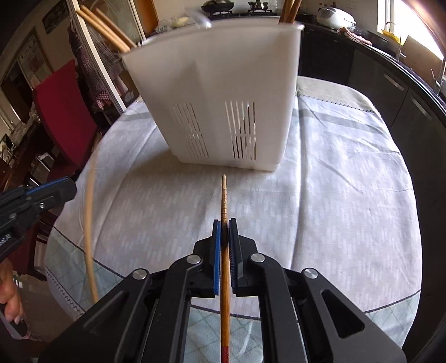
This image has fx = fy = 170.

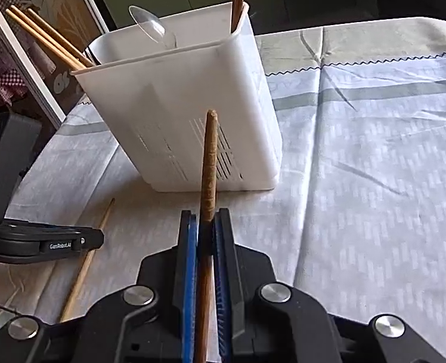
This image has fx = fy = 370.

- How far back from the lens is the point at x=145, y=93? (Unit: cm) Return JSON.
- {"value_cm": 26.4}
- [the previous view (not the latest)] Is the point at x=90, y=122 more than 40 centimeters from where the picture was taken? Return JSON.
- {"value": true}
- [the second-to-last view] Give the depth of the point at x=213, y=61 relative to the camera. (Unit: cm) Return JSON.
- {"value_cm": 9.4}
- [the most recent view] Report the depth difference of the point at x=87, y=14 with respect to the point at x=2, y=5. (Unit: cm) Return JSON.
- {"value_cm": 62.8}
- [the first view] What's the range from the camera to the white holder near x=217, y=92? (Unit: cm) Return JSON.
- {"value_cm": 11.8}
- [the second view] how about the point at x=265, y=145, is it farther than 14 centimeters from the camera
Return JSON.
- {"value": true}
